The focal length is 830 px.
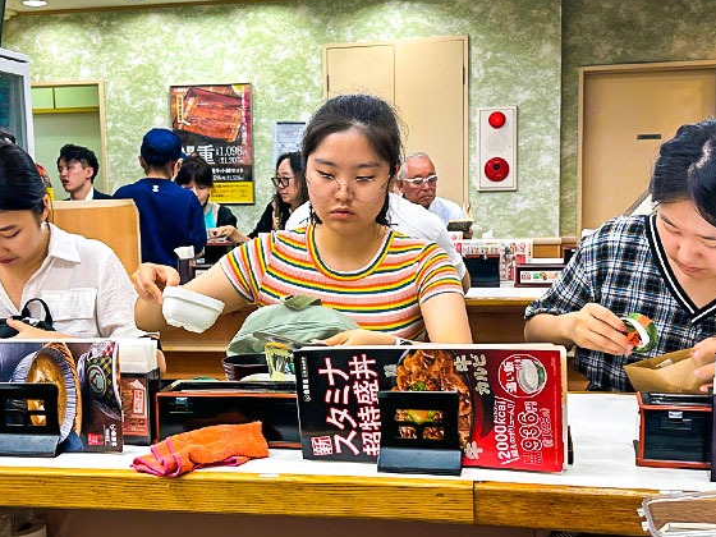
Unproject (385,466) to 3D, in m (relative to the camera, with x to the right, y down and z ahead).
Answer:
(0.04, 0.31, 1.29)

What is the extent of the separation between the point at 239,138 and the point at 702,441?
6.73 m

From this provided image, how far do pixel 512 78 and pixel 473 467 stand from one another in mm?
6128

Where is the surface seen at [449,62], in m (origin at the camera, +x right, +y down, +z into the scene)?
(0.78, -1.77, 7.11)

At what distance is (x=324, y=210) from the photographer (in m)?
1.77

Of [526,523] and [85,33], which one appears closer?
[526,523]

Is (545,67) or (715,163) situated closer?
(715,163)

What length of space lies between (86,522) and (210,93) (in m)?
6.36

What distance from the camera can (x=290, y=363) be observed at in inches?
59.4

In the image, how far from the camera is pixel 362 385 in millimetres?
1316

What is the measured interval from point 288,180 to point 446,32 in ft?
10.9

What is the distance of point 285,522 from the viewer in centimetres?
155

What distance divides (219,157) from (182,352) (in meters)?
3.91

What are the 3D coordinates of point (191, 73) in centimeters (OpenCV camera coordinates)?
(-151, -177, 764)

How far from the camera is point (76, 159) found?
618cm

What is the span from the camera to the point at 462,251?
404 centimetres

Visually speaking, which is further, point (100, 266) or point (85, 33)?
point (85, 33)

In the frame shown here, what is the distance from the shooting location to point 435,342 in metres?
1.76

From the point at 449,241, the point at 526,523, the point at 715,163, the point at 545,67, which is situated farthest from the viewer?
the point at 545,67

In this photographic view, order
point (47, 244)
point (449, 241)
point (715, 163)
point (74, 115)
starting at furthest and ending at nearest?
point (74, 115), point (449, 241), point (47, 244), point (715, 163)

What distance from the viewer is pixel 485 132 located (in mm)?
7086

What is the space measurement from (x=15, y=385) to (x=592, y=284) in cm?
117

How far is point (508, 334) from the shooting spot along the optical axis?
390cm
